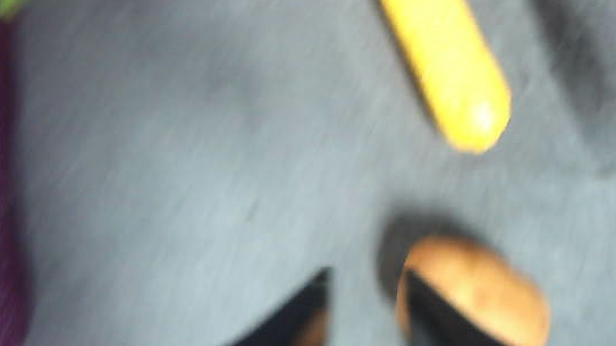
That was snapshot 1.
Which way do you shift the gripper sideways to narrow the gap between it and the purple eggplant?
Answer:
Left.
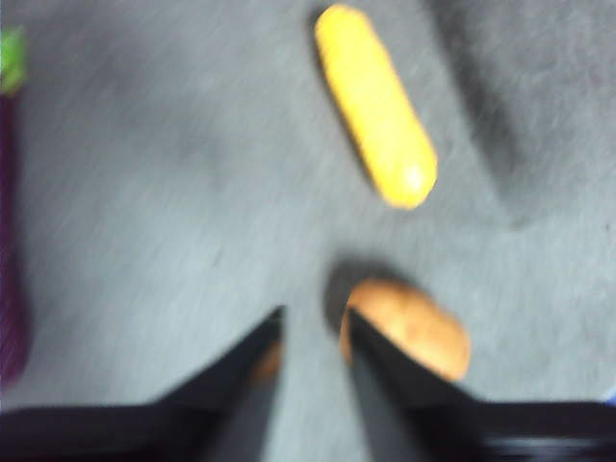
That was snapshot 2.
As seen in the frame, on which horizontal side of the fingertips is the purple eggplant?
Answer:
Left.
